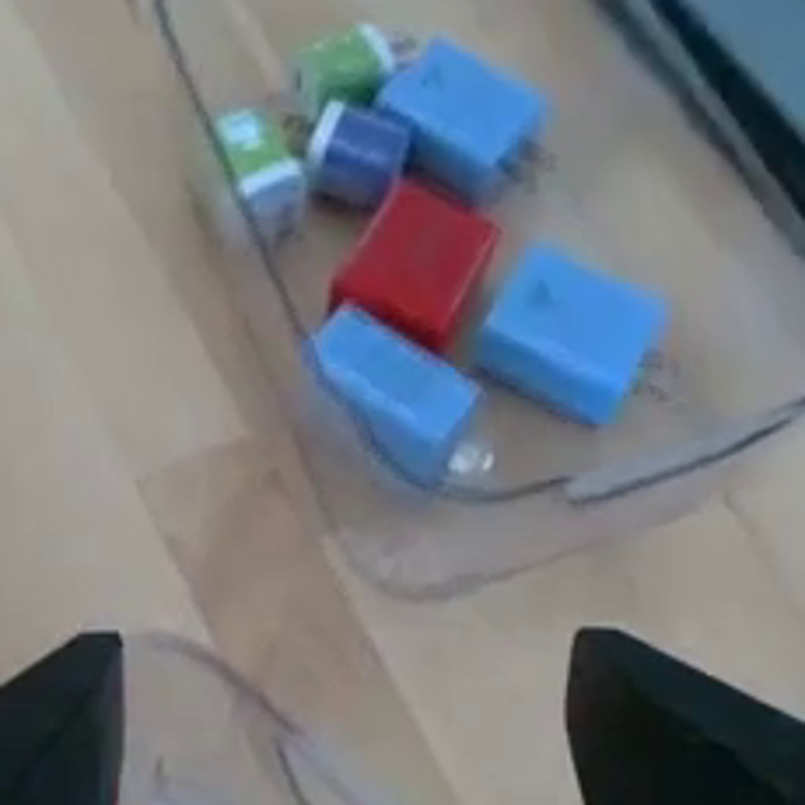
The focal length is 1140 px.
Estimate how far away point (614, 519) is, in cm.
40.5
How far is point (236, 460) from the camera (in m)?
0.409
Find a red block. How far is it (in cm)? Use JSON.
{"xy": [418, 260], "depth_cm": 41.7}
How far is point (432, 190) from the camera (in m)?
0.453
